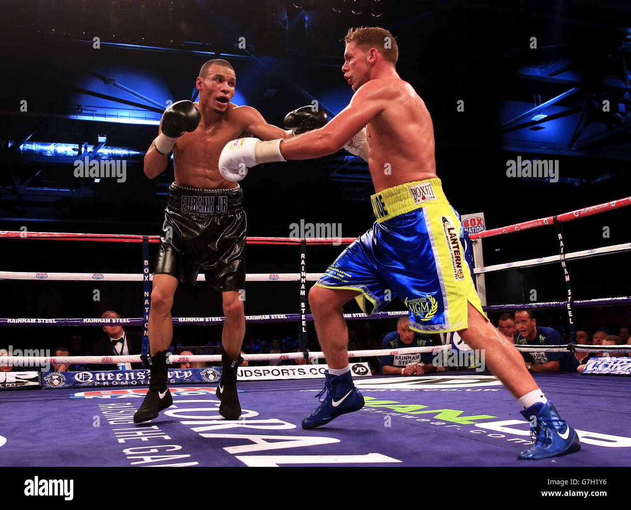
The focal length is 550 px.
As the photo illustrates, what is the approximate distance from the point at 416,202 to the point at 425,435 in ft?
2.16

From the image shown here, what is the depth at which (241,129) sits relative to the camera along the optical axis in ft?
7.54

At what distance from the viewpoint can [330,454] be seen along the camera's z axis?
4.30 ft

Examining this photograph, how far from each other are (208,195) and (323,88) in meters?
4.66

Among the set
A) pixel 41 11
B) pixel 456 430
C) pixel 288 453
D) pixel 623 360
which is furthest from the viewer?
pixel 41 11

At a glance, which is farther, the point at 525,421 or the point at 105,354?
the point at 105,354

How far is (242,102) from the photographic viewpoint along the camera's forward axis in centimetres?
656

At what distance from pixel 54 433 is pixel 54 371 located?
6.65 feet

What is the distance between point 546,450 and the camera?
1.25 metres

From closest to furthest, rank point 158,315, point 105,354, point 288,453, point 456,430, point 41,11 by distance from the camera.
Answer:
1. point 288,453
2. point 456,430
3. point 158,315
4. point 105,354
5. point 41,11

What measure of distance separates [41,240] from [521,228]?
399 inches

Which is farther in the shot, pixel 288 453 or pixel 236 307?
pixel 236 307

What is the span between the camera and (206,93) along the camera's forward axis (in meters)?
2.27

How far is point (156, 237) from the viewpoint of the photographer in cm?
359

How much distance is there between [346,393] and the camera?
1856 millimetres

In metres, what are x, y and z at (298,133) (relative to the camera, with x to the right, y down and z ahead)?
(-0.06, -0.42, 1.92)

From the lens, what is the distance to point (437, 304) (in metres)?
1.49

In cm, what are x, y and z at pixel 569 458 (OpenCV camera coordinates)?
(57, 46, 124)

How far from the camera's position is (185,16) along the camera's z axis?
5191 millimetres

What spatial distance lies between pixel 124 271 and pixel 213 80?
10.4 m

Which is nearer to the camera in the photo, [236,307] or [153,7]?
[236,307]

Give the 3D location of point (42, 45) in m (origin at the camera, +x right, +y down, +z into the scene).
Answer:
(-2.68, -2.06, 5.39)

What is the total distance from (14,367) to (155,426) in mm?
6503
